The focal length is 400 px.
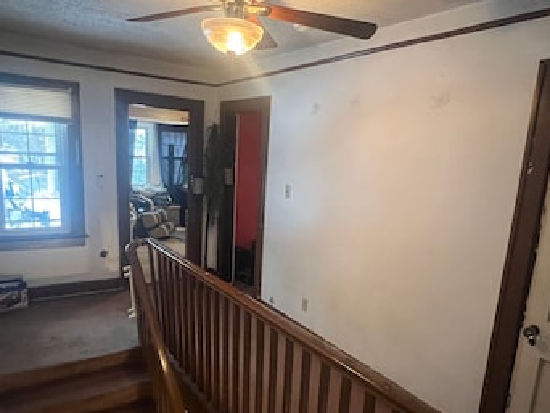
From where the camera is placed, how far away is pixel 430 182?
236 centimetres

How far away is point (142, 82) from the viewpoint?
4.10 m

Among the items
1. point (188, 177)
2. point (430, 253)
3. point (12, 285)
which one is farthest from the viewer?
point (188, 177)

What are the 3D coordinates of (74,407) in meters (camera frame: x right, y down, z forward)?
(-1.23, 1.25, 2.36)

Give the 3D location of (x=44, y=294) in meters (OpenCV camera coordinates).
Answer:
(-2.17, 0.85, 3.71)

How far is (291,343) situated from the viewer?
1558 millimetres

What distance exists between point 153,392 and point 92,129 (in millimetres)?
2531

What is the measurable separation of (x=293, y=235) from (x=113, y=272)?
1.97 m

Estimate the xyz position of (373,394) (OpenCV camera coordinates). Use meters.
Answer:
(0.32, 0.61, 1.21)

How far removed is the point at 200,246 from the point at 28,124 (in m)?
2.07

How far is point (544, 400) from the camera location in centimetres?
177

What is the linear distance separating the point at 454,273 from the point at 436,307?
0.24 m

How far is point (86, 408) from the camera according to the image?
7.85ft

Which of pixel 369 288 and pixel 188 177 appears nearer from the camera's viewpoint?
pixel 369 288

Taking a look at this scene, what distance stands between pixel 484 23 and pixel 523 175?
840mm

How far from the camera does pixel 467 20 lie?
2.23 m

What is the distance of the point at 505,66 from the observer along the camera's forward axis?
6.75 feet

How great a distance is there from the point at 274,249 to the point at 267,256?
136 millimetres

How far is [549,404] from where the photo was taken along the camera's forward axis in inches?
69.1

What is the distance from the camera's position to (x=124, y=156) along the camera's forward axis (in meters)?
4.06

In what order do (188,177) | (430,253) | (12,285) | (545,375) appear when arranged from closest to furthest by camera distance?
(545,375)
(430,253)
(12,285)
(188,177)

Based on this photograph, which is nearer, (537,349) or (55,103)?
(537,349)
